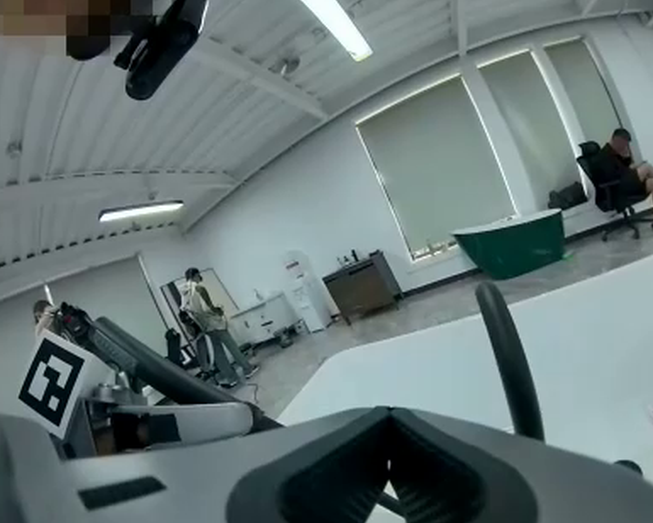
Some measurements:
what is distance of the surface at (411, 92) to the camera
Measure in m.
Maybe 2.86 meters.
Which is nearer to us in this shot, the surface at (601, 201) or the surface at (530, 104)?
The surface at (601, 201), it seems.
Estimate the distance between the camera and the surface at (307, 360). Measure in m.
About 2.81 meters from the camera.
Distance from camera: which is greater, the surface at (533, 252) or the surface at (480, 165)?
Looks like the surface at (480, 165).
